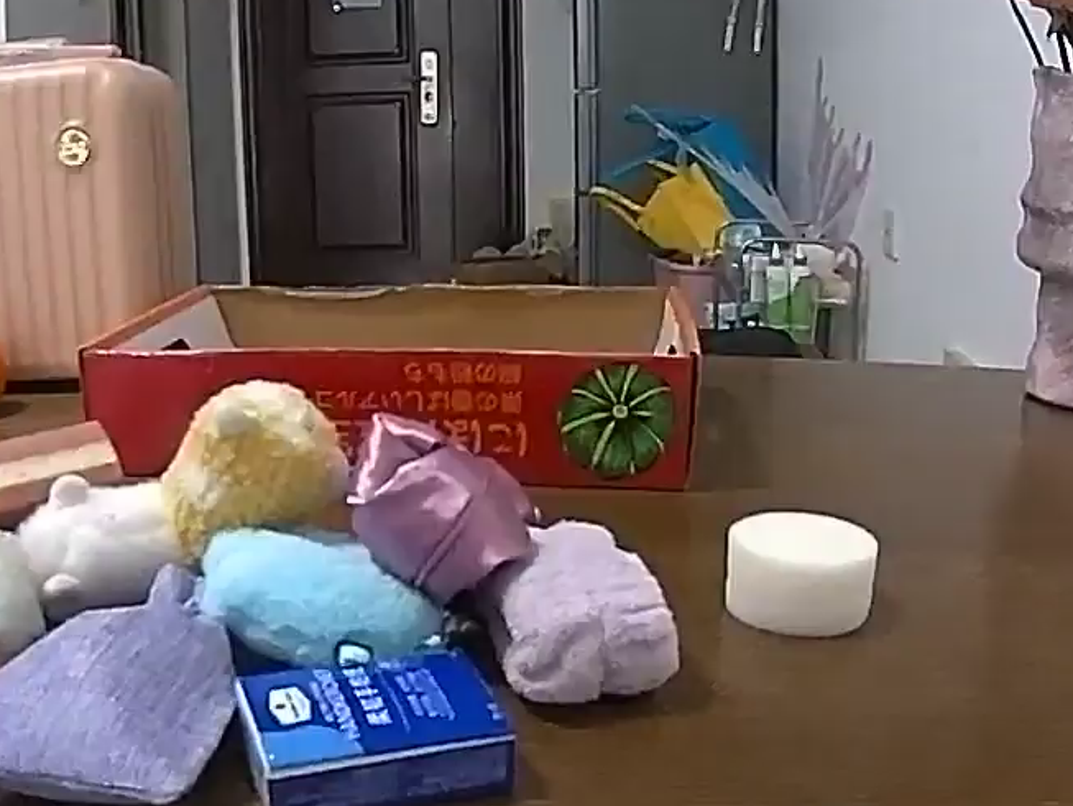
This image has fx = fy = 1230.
Horizontally in the image, the shiny purple bag located at (444,499) is, relative to the white round sponge, to the left.
In distance from the camera, the red cardboard box located at (403,384) compared with the lavender pouch is farther.
The horizontal direction the white round sponge must move in the image to reach the lavender pouch is left.
